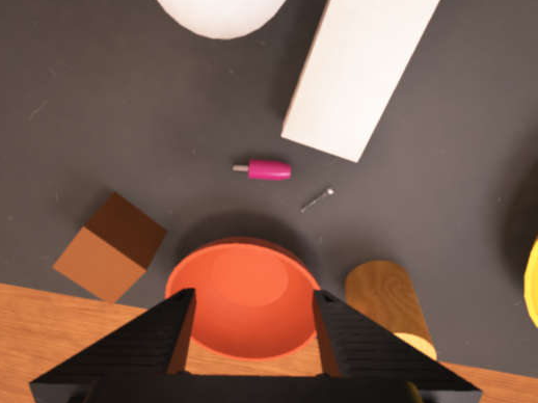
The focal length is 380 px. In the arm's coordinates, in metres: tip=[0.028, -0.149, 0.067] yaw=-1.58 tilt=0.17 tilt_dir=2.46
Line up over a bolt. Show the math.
Bolt: pixel (318, 198)
Spot straight below the gripper: (273, 179)
Offset right in the picture ≈ 0.030 m
Offset up in the picture ≈ -0.011 m
Picture right, in the arm's axes = (cos(yaw), sin(yaw)) = (cos(-1.58), sin(-1.58)) = (-0.009, -1.000)
Picture up, in the arm's axes = (-sin(yaw), cos(yaw)) = (1.000, -0.009)
Move = offset right × picture right + offset up × picture up = 0.030 × (-0.009, -1.000) + (-0.011) × (1.000, -0.009) = (-0.011, -0.030) m
Goal = tip + move = (0.028, -0.149) + (-0.011, -0.030) = (0.017, -0.179) m
Length of the move = √((-0.011)² + (-0.030)²) = 0.032 m
Lined up already (within 0.02 m)? 0.032 ≥ 0.02, so no
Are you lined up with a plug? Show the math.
Plug: pixel (264, 169)
Spot straight below the gripper: (273, 179)
Offset right in the picture ≈ -0.005 m
Offset up in the picture ≈ 0.012 m
Picture right, in the arm's axes = (cos(yaw), sin(yaw)) = (cos(-1.58), sin(-1.58)) = (-0.009, -1.000)
Picture up, in the arm's axes = (-sin(yaw), cos(yaw)) = (1.000, -0.009)
Move = offset right × picture right + offset up × picture up = -0.005 × (-0.009, -1.000) + 0.012 × (1.000, -0.009) = (0.012, 0.005) m
Goal = tip + move = (0.028, -0.149) + (0.012, 0.005) = (0.040, -0.144) m
Length of the move = √(0.012² + 0.005²) = 0.013 m
Lined up (within 0.02 m)? 0.013 < 0.02, so yes
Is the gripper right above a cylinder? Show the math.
Cylinder: pixel (389, 301)
Spot straight below the gripper: (273, 179)
Offset right in the picture ≈ 0.080 m
Offset up in the picture ≈ -0.059 m
Picture right, in the arm's axes = (cos(yaw), sin(yaw)) = (cos(-1.58), sin(-1.58)) = (-0.009, -1.000)
Picture up, in the arm's axes = (-sin(yaw), cos(yaw)) = (1.000, -0.009)
Move = offset right × picture right + offset up × picture up = 0.080 × (-0.009, -1.000) + (-0.059) × (1.000, -0.009) = (-0.060, -0.079) m
Goal = tip + move = (0.028, -0.149) + (-0.060, -0.079) = (-0.032, -0.228) m
Length of the move = √((-0.060)² + (-0.079)²) = 0.099 m
Lined up (within 0.02 m)? 0.099 ≥ 0.02, so no
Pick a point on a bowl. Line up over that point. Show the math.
Bowl: pixel (248, 298)
Spot straight below the gripper: (273, 179)
Offset right in the picture ≈ -0.016 m
Offset up in the picture ≈ -0.104 m
Picture right, in the arm's axes = (cos(yaw), sin(yaw)) = (cos(-1.58), sin(-1.58)) = (-0.009, -1.000)
Picture up, in the arm's axes = (-sin(yaw), cos(yaw)) = (1.000, -0.009)
Move = offset right × picture right + offset up × picture up = -0.016 × (-0.009, -1.000) + (-0.104) × (1.000, -0.009) = (-0.104, 0.017) m
Goal = tip + move = (0.028, -0.149) + (-0.104, 0.017) = (-0.076, -0.132) m
Length of the move = √((-0.104)² + 0.017²) = 0.105 m
Lined up already (within 0.02 m)? 0.105 ≥ 0.02, so no
